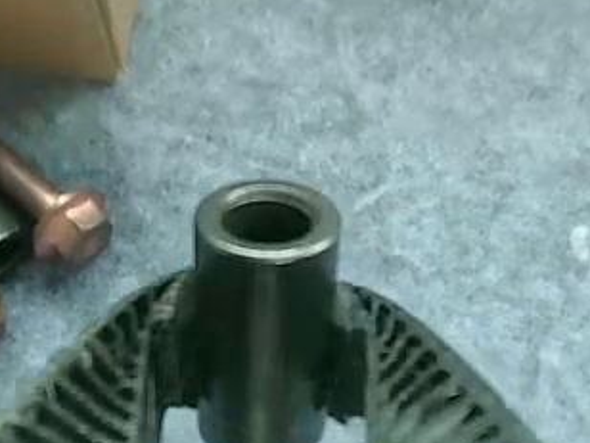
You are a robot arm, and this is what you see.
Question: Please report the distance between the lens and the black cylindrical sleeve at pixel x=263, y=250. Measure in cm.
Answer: 10.5 cm

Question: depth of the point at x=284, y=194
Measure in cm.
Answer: 11.6 cm

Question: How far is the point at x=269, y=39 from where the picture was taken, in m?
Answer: 0.234 m

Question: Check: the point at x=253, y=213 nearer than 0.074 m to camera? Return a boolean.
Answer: False

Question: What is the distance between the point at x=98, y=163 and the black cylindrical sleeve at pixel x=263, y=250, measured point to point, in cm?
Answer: 12.6 cm

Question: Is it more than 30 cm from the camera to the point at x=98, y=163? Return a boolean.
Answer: False

